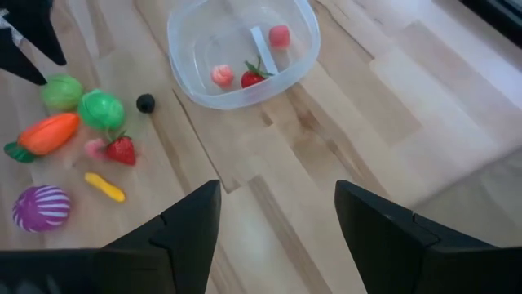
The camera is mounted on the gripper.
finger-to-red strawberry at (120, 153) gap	27.0 centimetres
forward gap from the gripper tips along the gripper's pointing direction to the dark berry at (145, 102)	24.1 centimetres
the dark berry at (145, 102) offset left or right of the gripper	Left 15.7 centimetres
